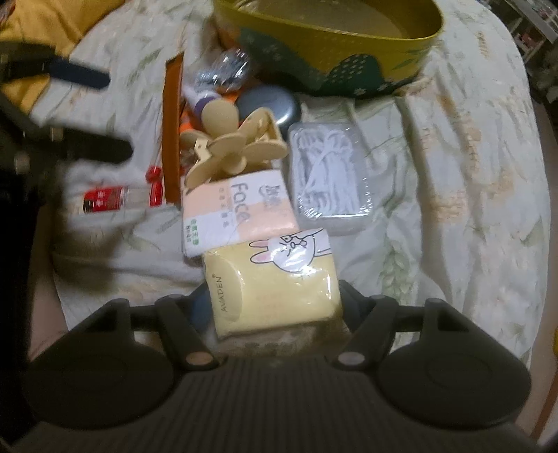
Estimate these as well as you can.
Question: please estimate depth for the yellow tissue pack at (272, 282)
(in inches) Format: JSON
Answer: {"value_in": 4.8}

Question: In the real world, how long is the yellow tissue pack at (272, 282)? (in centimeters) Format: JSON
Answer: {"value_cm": 6.2}

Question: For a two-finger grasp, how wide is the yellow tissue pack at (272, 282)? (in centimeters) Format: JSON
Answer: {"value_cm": 4.4}

